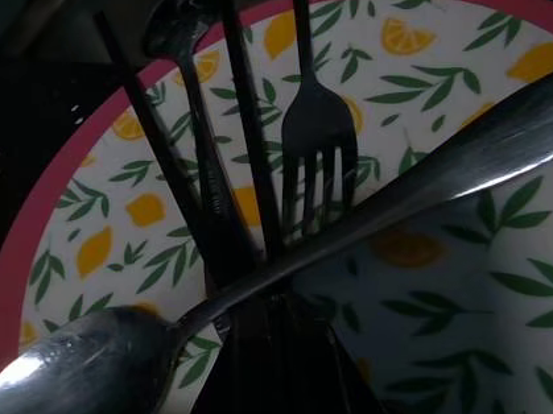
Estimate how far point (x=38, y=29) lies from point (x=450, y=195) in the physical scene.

They're about 31.3 centimeters apart.

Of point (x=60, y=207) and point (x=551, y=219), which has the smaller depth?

Point (x=551, y=219) is in front.

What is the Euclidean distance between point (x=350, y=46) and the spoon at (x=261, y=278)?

Somewhere around 9.8 centimeters.

